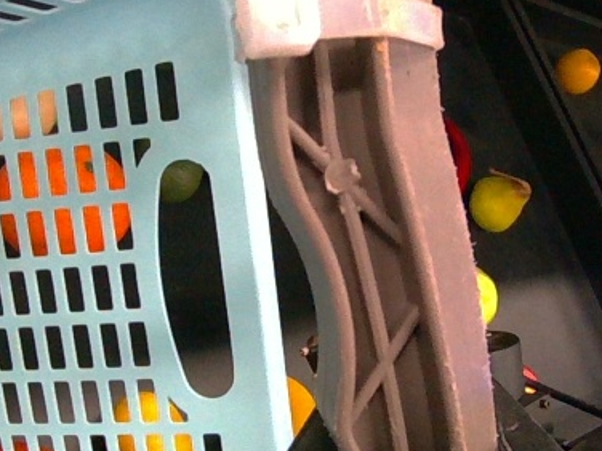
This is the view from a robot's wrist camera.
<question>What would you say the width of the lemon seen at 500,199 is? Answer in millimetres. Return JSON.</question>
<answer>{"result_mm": 64}</answer>
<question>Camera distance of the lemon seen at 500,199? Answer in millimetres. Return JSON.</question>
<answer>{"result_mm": 796}</answer>
